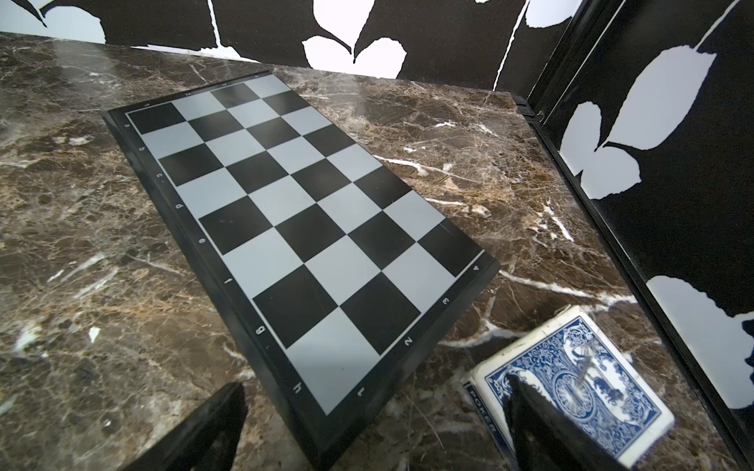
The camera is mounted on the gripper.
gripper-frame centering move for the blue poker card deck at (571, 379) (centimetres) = 10.8 right / 4.0 down
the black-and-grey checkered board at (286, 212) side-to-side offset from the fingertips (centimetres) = 5.8 left
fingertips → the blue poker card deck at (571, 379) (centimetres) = 12.1
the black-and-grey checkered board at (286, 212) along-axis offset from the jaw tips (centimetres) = 9.8
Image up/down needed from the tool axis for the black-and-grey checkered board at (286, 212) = up
